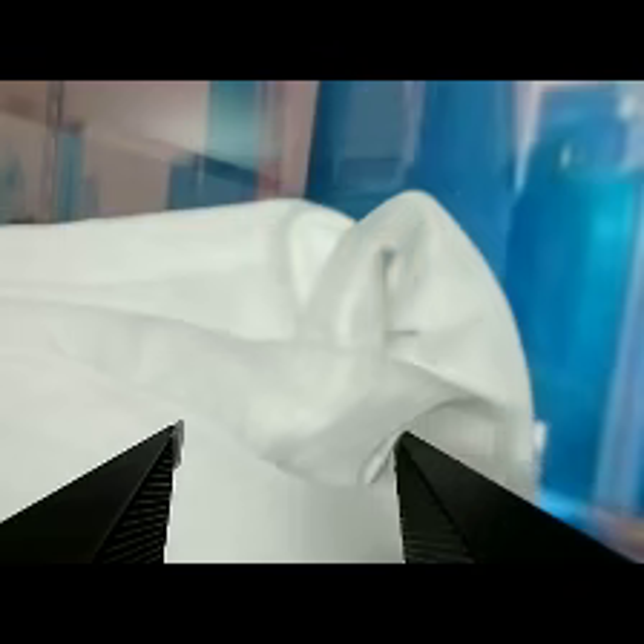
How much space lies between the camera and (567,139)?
24.6 cm

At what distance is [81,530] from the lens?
13.0 centimetres

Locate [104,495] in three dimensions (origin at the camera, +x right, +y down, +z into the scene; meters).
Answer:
(-0.038, 0.030, 0.145)

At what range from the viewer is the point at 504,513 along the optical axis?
0.14m

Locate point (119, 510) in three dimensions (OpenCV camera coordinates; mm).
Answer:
(-35, 34, 145)

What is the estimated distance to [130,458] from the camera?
16.8 centimetres

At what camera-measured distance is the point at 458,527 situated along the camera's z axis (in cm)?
14.3

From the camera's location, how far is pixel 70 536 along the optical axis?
12.8 centimetres

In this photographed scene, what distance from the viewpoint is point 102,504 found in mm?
142

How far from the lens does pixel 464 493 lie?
150mm

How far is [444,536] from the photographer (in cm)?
15.4
